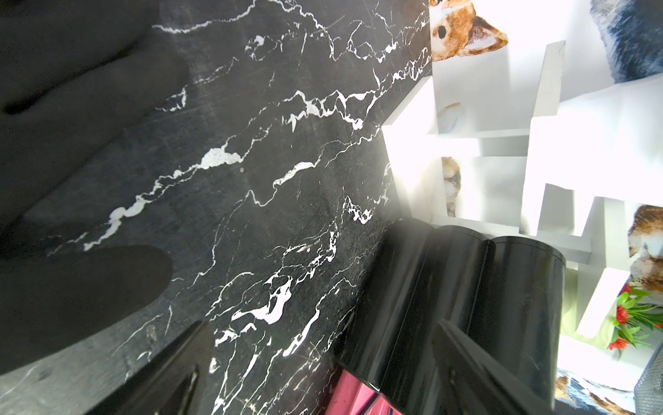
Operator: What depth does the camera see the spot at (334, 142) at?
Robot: 9.3 inches
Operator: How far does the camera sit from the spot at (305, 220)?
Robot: 8.6 inches
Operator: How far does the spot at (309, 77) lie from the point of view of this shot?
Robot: 8.0 inches
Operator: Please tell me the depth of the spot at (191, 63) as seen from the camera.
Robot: 5.4 inches
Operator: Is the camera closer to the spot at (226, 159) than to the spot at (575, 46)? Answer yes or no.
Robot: yes
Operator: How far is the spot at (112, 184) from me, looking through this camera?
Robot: 4.6 inches
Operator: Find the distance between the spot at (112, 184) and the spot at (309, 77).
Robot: 6.3 inches
